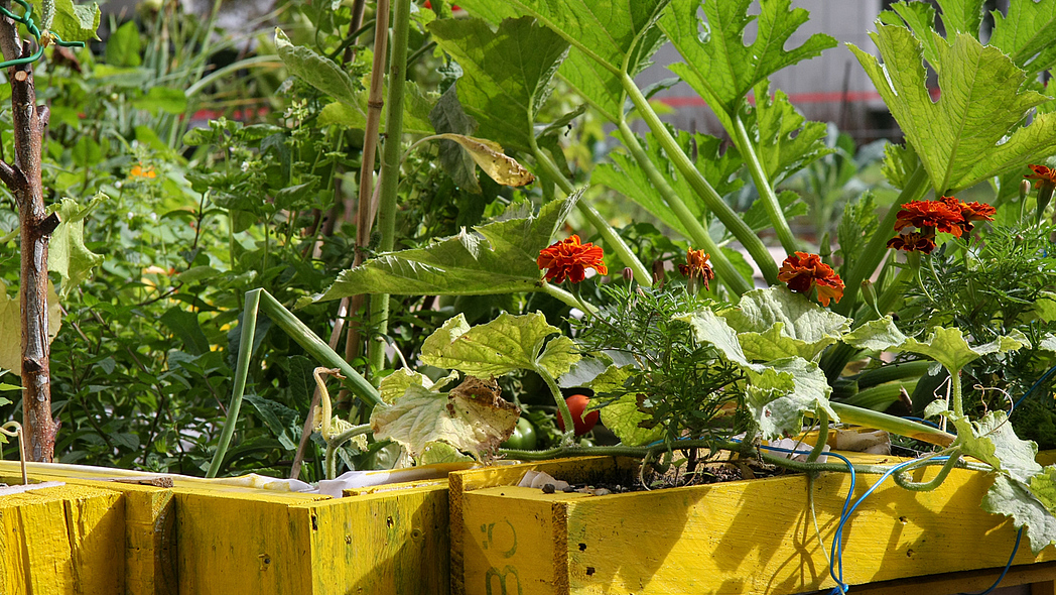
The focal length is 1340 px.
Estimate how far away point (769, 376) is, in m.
1.017
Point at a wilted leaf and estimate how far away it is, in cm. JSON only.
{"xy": [501, 346], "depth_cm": 112.5}
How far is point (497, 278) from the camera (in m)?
1.258
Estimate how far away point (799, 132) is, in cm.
167.1
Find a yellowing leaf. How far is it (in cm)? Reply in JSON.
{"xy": [492, 159], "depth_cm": 132.2}
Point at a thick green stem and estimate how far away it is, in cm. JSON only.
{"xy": [702, 183], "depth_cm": 149.1}
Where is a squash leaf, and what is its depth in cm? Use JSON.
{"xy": [503, 73], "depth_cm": 145.7}
